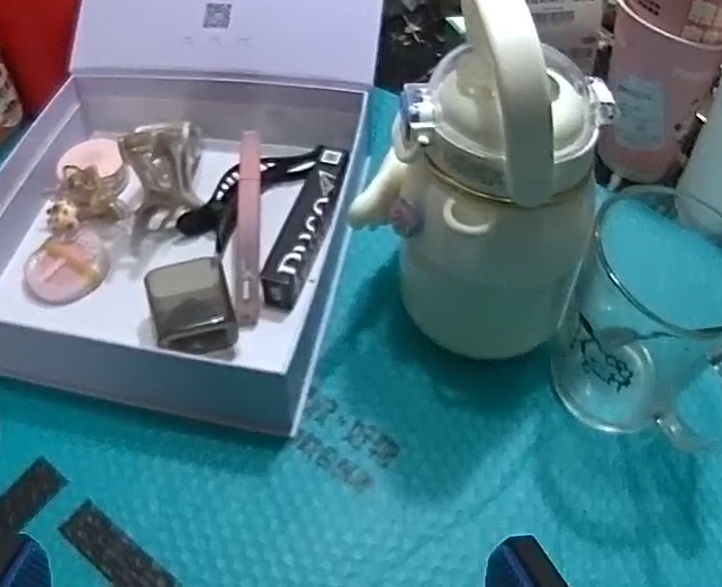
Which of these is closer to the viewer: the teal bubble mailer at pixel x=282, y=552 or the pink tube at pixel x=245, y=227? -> teal bubble mailer
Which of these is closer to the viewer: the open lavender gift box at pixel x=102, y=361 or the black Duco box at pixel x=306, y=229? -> open lavender gift box
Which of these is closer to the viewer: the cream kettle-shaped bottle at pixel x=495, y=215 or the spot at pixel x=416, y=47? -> cream kettle-shaped bottle at pixel x=495, y=215
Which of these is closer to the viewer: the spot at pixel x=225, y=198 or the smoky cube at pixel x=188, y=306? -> smoky cube at pixel x=188, y=306
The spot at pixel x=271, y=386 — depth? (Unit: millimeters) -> 318
